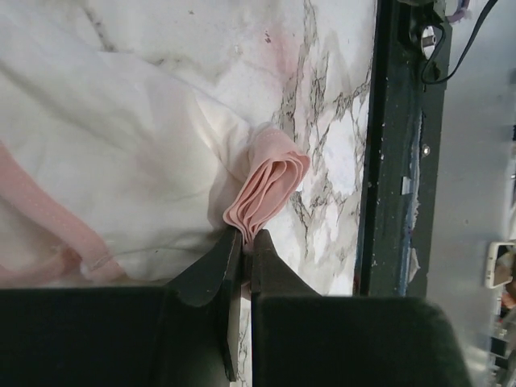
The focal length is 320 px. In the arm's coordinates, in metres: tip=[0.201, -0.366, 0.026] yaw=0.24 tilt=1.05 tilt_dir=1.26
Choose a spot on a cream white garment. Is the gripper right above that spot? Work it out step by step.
Cream white garment: pixel (143, 156)
Spot straight below the gripper: (233, 234)
Error right in the image ≈ -0.049 m
Error up in the image ≈ 0.035 m
Image right, in the arm's axes = (cos(yaw), sin(yaw)) = (cos(0.24), sin(0.24)) = (0.971, 0.238)
Image up, in the arm's axes = (-sin(yaw), cos(yaw)) = (-0.238, 0.971)
Move = error right × image right + error up × image up = -0.049 × (0.971, 0.238) + 0.035 × (-0.238, 0.971) = (-0.056, 0.022) m
New position = tip + move = (0.201, -0.366) + (-0.056, 0.022) = (0.145, -0.344) m
Length of the move = √((-0.056)² + 0.022²) = 0.060 m
Lined up (within 0.02 m)? 0.060 ≥ 0.02, so no
